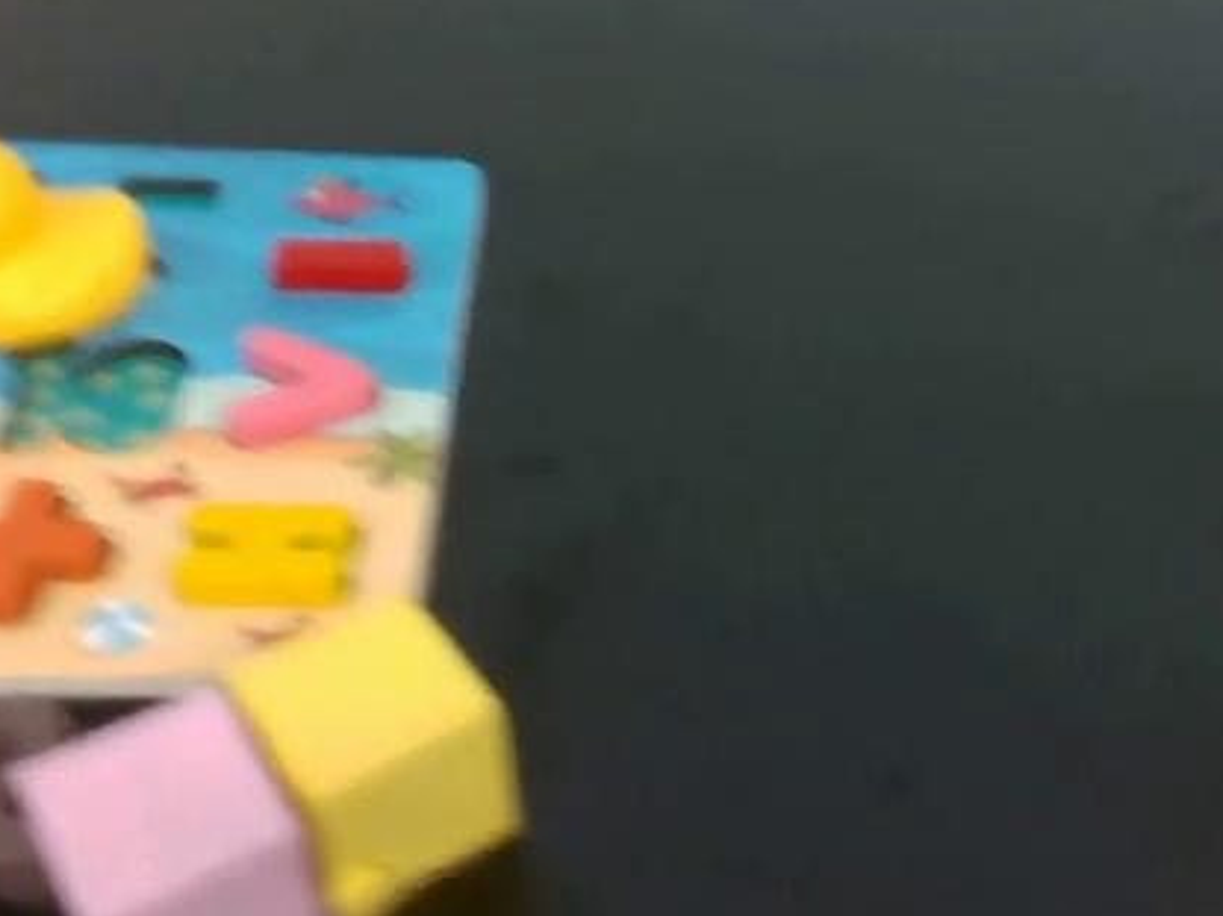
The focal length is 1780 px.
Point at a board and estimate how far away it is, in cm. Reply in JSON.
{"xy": [113, 425], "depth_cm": 38.0}
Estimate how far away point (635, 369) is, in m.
0.41
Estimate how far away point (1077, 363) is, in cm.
41.3
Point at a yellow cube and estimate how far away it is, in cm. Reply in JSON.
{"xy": [375, 720], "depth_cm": 28.8}
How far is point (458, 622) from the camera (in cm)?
34.8
